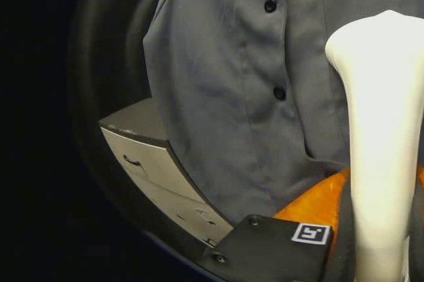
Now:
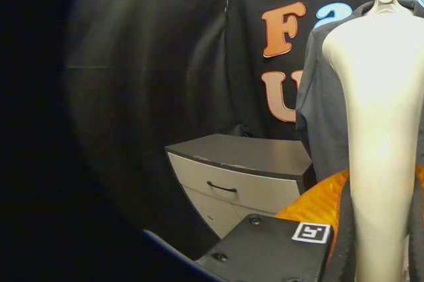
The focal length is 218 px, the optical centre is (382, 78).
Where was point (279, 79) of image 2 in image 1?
hidden
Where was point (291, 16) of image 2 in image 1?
out of view
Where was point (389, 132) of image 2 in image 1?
moved
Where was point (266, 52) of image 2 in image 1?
hidden
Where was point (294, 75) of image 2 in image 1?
hidden
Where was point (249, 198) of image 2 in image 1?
[152, 175]
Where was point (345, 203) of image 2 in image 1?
on the gripper
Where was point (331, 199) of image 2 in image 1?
on the gripper
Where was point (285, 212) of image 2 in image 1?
on the gripper
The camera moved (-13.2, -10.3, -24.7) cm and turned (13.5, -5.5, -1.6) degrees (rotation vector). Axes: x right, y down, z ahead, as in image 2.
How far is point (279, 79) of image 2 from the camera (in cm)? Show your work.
Same point in image 1: hidden, so can't triangulate
Depth ~ 121.4 cm
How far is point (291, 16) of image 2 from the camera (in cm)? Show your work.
Same point in image 1: out of view, so can't triangulate
Depth ~ 122.3 cm
